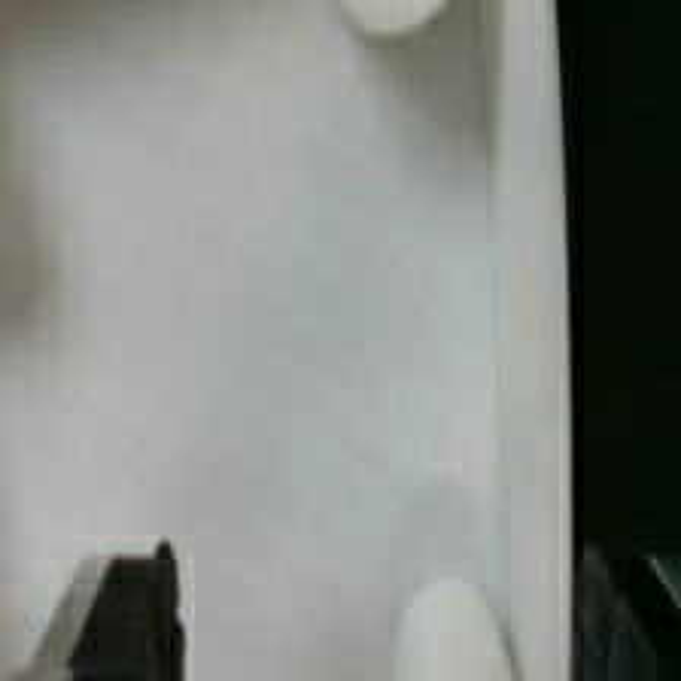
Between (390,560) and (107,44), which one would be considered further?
(390,560)

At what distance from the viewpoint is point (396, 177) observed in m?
0.120

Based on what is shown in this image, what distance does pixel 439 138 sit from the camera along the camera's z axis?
0.388 ft

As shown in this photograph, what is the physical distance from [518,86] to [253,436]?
84 millimetres

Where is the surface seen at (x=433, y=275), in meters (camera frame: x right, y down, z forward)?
(0.023, -0.009, 0.124)

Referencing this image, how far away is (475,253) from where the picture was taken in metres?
0.123

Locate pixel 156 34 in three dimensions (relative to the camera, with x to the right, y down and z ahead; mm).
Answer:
(-44, -39, 112)

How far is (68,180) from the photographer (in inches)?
4.60

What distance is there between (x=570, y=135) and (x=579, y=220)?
0.013 metres

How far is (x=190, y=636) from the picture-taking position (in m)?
0.141

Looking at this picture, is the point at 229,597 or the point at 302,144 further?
the point at 229,597

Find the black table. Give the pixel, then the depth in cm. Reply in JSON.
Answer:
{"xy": [615, 244], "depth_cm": 12.5}

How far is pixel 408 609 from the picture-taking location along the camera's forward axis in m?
0.141

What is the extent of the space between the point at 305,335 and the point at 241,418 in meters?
0.022

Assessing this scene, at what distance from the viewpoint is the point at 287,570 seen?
13.7cm

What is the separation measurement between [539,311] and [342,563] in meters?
0.066

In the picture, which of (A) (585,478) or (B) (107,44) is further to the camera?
(A) (585,478)

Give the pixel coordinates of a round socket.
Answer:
[472,624]

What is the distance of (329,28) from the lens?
4.45 inches
